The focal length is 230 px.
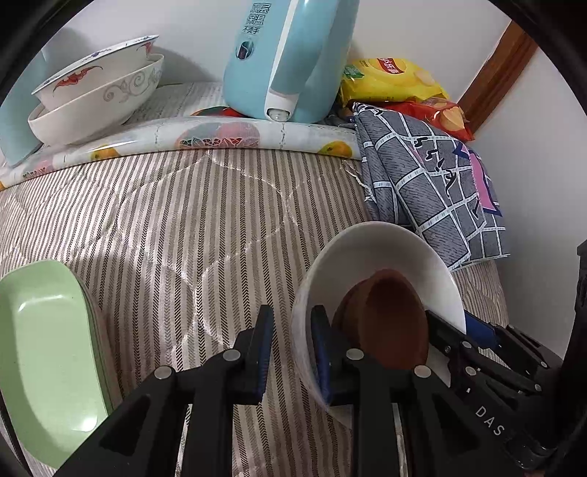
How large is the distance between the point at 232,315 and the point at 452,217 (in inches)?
7.65

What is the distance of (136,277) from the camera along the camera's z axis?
0.13 m

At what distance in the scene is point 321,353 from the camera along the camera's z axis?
80mm

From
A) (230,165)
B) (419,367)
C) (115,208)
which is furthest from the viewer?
(230,165)

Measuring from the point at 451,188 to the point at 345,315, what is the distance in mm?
232

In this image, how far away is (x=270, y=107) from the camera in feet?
0.65

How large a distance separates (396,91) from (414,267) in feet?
0.87

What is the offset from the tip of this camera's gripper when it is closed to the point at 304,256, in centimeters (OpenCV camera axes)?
(1.1, -3.4, 4.4)

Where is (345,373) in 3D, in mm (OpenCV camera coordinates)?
(20, 42, 71)

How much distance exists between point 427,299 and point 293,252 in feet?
0.35

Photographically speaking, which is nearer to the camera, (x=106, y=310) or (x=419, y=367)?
(x=419, y=367)

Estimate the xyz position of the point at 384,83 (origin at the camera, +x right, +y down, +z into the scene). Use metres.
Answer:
(0.130, -0.237, 0.224)

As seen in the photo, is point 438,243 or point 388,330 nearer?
point 388,330

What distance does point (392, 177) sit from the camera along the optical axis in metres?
0.18

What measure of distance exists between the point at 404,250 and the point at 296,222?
9.0 cm

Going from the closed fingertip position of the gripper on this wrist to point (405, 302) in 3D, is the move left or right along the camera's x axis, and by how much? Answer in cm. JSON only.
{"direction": "right", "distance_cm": 6.9}

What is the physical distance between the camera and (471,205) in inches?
8.78

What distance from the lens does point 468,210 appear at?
0.22 metres

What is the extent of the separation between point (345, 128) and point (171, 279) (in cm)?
23.0

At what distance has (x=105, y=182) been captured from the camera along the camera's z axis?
6.08 inches

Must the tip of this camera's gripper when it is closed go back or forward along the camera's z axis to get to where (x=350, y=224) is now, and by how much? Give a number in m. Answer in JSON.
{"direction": "forward", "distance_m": 0.069}

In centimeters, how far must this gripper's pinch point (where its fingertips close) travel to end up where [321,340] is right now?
4.6

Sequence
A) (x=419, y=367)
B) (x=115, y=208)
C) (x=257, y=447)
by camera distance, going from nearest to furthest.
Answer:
(x=419, y=367)
(x=257, y=447)
(x=115, y=208)

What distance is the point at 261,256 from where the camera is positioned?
0.544ft

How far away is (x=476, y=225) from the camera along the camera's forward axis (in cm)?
21.9

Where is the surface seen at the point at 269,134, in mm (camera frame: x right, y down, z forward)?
(-20, -115, 191)

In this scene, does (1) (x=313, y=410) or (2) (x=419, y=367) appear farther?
(1) (x=313, y=410)
